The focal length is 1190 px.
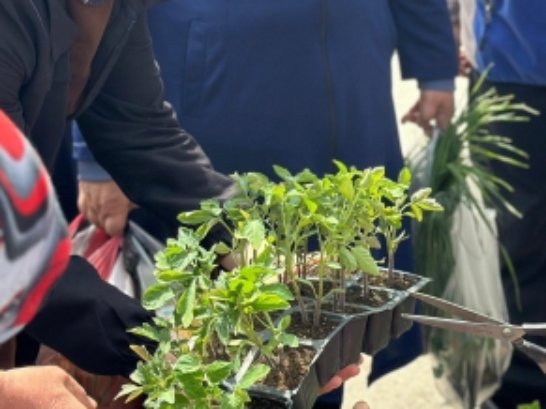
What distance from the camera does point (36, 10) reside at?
1724 mm

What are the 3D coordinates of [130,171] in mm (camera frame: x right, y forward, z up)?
(-254, 2133, 59)

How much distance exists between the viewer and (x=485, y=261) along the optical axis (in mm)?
2938

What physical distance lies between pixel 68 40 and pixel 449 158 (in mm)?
1338

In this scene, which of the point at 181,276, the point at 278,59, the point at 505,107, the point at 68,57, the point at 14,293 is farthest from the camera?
the point at 505,107

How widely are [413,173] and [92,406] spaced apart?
1.54 m

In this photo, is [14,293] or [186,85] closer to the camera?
[14,293]

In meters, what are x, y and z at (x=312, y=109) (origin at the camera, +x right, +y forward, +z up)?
(0.09, 2.60, 0.21)

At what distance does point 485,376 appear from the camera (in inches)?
120

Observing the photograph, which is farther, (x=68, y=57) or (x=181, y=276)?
(x=68, y=57)

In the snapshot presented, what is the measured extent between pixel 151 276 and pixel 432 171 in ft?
3.19

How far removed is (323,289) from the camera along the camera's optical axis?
1.84 meters

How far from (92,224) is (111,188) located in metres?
0.10

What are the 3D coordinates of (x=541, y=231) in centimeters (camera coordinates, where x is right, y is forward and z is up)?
(74, 322, -8)

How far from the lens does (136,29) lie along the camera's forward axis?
80.5 inches

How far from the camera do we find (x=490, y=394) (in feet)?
10.3

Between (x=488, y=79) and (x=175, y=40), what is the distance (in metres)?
1.05

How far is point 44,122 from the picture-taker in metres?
1.88

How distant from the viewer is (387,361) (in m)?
2.84

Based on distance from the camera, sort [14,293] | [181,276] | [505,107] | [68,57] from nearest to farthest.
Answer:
[14,293] < [181,276] < [68,57] < [505,107]

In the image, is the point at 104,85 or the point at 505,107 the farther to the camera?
the point at 505,107

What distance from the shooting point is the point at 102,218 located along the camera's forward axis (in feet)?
7.69

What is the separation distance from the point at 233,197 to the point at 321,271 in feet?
0.64
